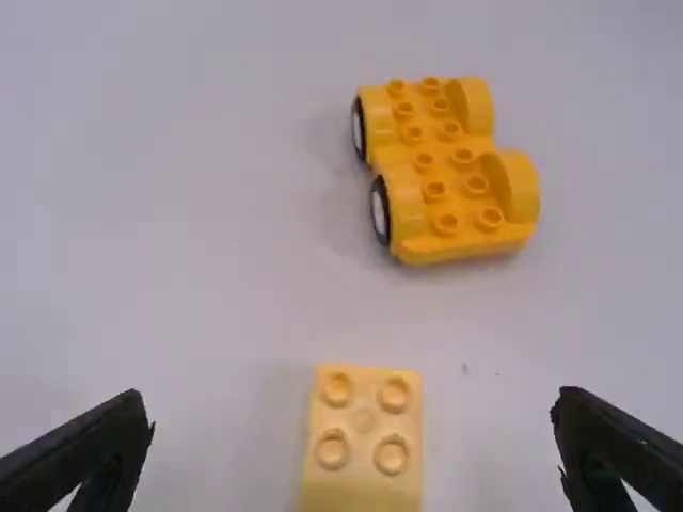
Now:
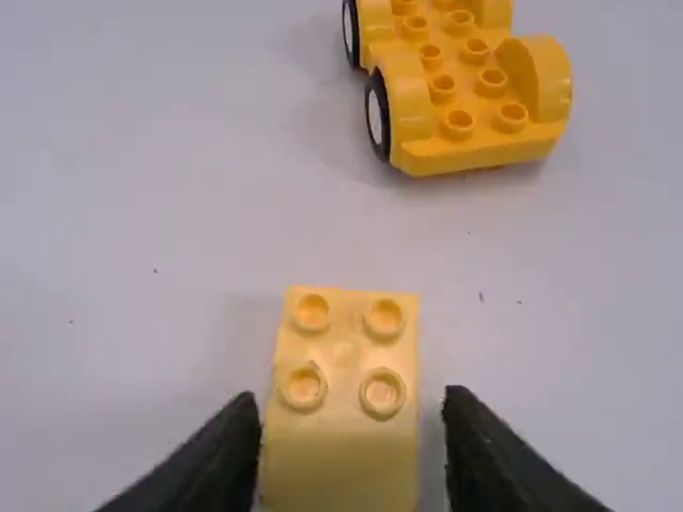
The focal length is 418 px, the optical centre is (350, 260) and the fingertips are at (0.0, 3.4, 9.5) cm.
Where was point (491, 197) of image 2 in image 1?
[475, 281]
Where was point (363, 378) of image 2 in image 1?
[378, 443]
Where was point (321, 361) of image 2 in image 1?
[345, 428]
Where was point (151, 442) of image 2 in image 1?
[200, 490]
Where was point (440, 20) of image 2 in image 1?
[434, 129]
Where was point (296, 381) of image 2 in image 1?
[325, 444]
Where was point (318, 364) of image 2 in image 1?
[343, 430]
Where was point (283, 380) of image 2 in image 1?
[315, 443]
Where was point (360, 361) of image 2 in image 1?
[375, 428]
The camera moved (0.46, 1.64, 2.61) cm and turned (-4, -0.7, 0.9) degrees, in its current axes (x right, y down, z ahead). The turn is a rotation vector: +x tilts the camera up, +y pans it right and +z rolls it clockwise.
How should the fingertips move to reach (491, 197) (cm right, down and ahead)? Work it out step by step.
Same point in image 1: (475, 281)
Lens distortion: small
With the camera's turn undone = (475, 281) rotated by (4, 0.7, -0.9) degrees = (481, 250)
Disparity in y = 250 - 197 = 53 px
Pixels from centre = 250 - 260 = -10 px
Depth = (focal length × move down - pixels from centre × move ahead) / disparity = (418 × 1.64 - (-10) × 2.61) / 53 = (685.52 - (-26.1)) / 53 = 711.62 / 53 = 13.4 cm
Right of the camera = (x - centre x) × depth / focal length = (491 - 350) × 13.4 / 418 = 4.5 cm
Down from the camera = (y - centre y) × depth / focal length = (197 - 260) × 13.4 / 418 = -2.0 cm
Offset = (right, down, depth) - fingertips = (4.5, -2.0, 13.4) - (0.0, 3.4, 9.5) = (4.5, -5.4, 3.9) cm
Between the fingers? no
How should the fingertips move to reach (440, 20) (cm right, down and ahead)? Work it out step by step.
Same point in image 1: (434, 129)
Lens distortion: small
With the camera's turn undone = (434, 129) rotated by (4, 0.7, -0.9) degrees = (439, 94)
Disparity in y = 94 - 20 = 74 px
Pixels from centre = 94 - 260 = -166 px
Depth = (focal length × move down - pixels from centre × move ahead) / disparity = (418 × 1.64 - (-166) × 2.61) / 74 = (685.52 - (-433.26)) / 74 = 1118.78 / 74 = 15.1 cm
Right of the camera = (x - centre x) × depth / focal length = (440 - 350) × 15.1 / 418 = 3.3 cm
Down from the camera = (y - centre y) × depth / focal length = (20 - 260) × 15.1 / 418 = -8.7 cm
Offset = (right, down, depth) - fingertips = (3.3, -8.7, 15.1) - (0.0, 3.4, 9.5) = (3.3, -12.1, 5.6) cm
Between the fingers? no
